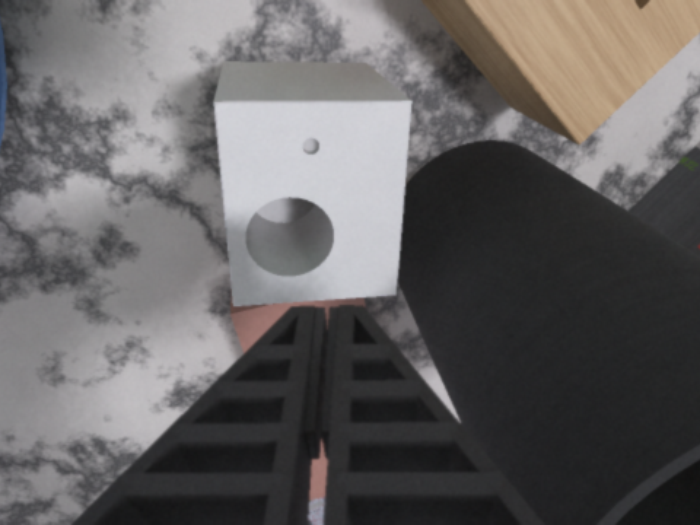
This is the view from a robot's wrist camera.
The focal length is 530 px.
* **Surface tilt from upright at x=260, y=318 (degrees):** 90
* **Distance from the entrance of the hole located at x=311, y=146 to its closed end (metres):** 0.004
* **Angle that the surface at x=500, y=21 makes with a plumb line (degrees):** 90
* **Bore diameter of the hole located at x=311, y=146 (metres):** 0.005
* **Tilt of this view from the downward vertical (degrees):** 30
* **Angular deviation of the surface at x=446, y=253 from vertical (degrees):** 1
